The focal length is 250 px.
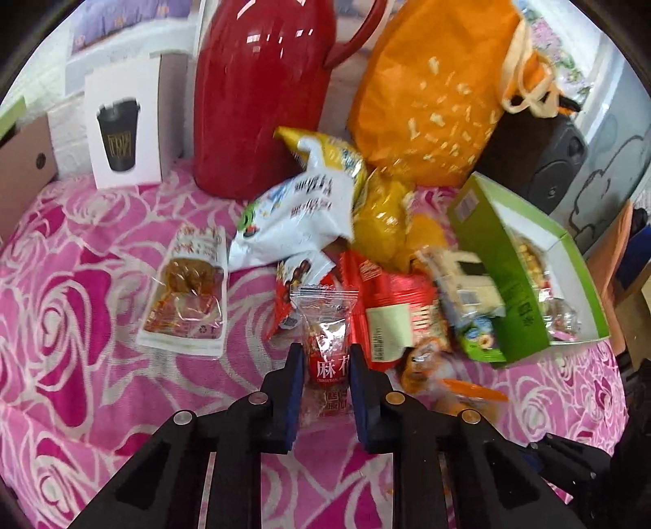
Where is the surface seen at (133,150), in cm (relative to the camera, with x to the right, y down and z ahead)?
(-19.8, -13.9, 17.1)

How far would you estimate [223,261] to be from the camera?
0.158 metres

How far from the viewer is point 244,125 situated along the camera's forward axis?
6.86 inches

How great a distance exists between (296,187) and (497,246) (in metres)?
0.192

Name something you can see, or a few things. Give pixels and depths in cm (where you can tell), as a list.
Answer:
- small red-and-white wrapper [301,273]: 13.7 cm
- red packet [391,309]: 14.5 cm
- clear twist-snack packet [328,346]

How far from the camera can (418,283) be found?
0.500ft

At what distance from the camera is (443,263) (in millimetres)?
174

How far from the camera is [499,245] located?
0.644 ft

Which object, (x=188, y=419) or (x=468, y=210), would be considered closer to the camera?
(x=188, y=419)

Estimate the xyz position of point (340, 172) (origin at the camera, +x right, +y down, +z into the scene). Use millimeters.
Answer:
(10, -86, 177)

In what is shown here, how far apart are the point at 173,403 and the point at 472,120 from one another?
420 mm

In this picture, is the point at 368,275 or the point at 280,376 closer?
the point at 280,376

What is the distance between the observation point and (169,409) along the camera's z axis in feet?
0.352

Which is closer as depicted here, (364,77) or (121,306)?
(121,306)

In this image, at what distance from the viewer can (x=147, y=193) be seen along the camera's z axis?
0.620 feet

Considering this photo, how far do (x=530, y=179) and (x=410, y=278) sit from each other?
0.283 meters

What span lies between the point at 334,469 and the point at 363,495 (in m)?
0.026

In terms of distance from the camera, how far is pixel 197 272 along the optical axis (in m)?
0.142
